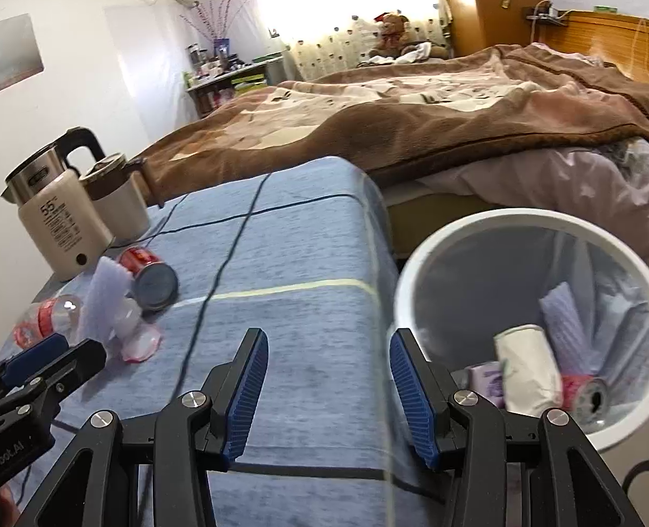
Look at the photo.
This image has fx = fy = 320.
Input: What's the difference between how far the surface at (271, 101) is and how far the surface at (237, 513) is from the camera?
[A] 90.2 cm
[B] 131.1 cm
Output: B
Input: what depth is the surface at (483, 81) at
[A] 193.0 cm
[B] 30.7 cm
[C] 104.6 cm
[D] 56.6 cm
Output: C
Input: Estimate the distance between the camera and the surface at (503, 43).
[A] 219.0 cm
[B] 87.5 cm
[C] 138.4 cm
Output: C
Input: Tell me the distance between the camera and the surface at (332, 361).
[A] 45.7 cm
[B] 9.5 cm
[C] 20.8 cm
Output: C
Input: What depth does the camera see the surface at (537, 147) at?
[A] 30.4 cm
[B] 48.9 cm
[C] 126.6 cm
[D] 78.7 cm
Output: B
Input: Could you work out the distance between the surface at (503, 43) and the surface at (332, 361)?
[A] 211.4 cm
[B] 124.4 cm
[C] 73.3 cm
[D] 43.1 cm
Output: A
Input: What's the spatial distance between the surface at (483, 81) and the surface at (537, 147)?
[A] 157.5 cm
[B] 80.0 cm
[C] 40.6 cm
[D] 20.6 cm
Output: B
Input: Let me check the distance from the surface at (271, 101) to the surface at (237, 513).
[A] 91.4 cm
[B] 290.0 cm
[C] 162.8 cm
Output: C
